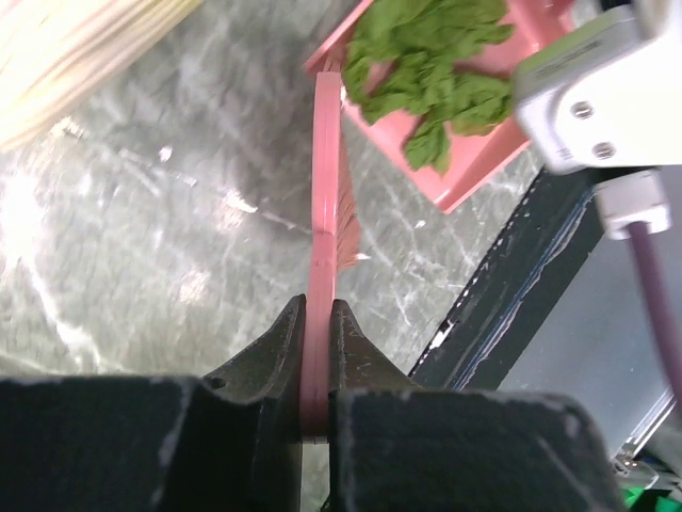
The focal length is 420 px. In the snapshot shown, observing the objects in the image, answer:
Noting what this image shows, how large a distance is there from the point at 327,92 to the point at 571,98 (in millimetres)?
84

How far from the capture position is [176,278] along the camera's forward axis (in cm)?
25.4

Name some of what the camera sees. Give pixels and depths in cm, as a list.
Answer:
- pink brush [326,160]: 15.4 cm

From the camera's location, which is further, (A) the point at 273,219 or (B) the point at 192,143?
(A) the point at 273,219

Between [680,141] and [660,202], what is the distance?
19mm

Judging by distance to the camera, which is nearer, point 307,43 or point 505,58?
point 307,43

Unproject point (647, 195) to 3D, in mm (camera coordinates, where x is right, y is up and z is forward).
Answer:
(105, 21, 140)

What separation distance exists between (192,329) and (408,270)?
163mm

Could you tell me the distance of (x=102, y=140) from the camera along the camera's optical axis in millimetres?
209

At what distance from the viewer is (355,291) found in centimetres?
31.2

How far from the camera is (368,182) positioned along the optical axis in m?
0.279

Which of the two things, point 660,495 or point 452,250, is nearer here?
point 452,250

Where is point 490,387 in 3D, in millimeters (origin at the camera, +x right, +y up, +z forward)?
(156, -133, 429)

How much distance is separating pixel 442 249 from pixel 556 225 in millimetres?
120

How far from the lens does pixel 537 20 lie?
25.2 cm

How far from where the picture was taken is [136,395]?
0.114 feet

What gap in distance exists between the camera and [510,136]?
0.285m

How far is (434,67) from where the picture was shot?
24.0 cm
